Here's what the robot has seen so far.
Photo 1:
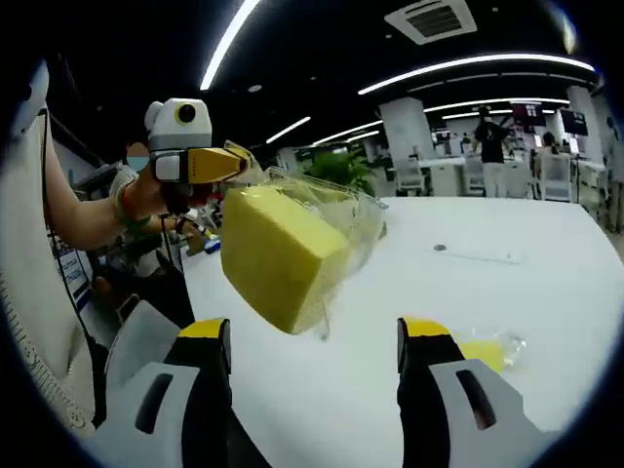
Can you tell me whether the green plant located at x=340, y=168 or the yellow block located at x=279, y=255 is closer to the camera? The yellow block
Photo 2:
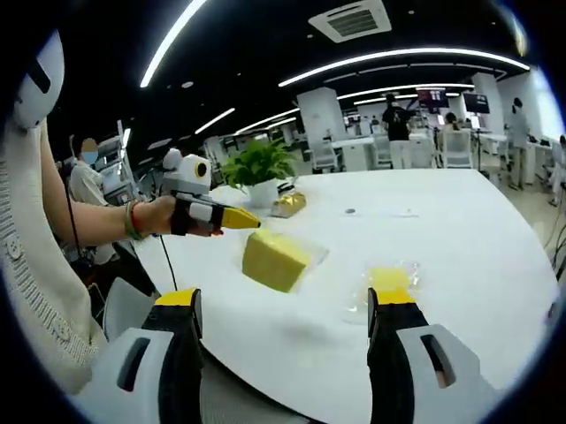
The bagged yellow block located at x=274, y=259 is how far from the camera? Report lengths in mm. 226 millimeters
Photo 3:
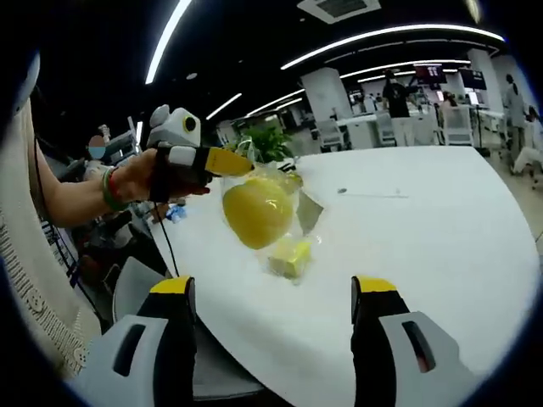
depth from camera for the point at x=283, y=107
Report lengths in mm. 5089 millimeters
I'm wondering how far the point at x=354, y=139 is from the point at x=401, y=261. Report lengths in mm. 3139 millimeters
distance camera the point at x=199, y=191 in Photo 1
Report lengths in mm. 185 millimeters
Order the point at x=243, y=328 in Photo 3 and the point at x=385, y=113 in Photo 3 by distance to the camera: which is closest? The point at x=243, y=328 in Photo 3
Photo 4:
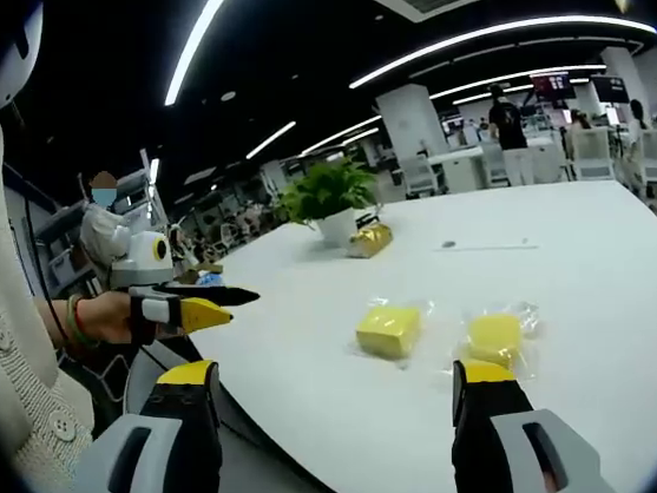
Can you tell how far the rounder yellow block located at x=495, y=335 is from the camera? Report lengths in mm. 245 millimeters
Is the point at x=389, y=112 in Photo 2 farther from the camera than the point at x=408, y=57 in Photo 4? No
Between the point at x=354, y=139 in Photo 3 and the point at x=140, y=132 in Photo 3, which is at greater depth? The point at x=140, y=132 in Photo 3
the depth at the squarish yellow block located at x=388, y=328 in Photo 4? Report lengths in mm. 352 millimeters
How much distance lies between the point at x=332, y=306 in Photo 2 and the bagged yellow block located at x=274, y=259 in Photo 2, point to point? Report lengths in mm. 174 millimeters
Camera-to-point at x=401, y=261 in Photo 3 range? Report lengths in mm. 272 millimeters
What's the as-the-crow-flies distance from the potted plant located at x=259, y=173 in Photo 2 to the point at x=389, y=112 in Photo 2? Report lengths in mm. 2504 millimeters
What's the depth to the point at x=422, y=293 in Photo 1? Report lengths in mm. 363 millimeters
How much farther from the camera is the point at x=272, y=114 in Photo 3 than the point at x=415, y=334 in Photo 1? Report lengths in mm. 5072 millimeters
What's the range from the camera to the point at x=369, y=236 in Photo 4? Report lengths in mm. 767 millimeters
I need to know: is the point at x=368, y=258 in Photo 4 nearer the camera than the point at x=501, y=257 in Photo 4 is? No
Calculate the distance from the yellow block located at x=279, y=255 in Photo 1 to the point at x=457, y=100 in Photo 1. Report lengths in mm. 6341 millimeters
